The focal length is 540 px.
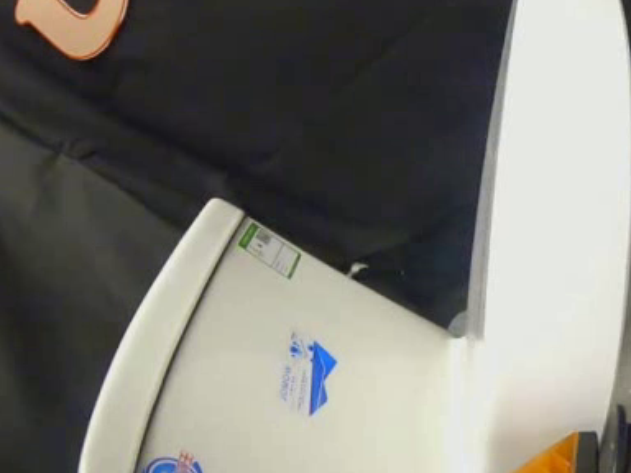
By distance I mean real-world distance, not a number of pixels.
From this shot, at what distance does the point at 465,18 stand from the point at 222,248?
2.051 ft

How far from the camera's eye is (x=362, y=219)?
128.6 centimetres

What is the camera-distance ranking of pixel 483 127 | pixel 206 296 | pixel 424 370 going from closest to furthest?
1. pixel 206 296
2. pixel 424 370
3. pixel 483 127

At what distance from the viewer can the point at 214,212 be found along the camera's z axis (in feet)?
1.931

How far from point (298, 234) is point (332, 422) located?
934 mm

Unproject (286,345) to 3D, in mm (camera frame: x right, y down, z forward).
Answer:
(-34, 115, 516)

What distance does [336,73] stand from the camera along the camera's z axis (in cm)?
100.3

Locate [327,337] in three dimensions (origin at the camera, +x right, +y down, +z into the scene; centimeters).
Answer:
(0.8, 11.5, 54.9)

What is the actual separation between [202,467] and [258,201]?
989mm

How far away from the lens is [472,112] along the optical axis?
986 millimetres

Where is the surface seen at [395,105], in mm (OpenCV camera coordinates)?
(143, -287, 1022)

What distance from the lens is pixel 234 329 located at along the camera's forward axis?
0.496 meters

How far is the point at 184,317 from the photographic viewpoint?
18.59 inches

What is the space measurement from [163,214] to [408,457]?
0.912 metres

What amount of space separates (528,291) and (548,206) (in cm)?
2.5

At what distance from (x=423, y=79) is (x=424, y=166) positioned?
231 mm

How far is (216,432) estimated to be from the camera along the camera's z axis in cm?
41.4

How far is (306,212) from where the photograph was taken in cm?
131.9

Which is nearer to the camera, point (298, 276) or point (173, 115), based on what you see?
point (298, 276)

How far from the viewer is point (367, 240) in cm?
134.2

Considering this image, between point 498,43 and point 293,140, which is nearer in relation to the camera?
point 498,43

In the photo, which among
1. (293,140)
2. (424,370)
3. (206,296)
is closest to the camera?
(206,296)

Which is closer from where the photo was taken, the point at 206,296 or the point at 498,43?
the point at 206,296
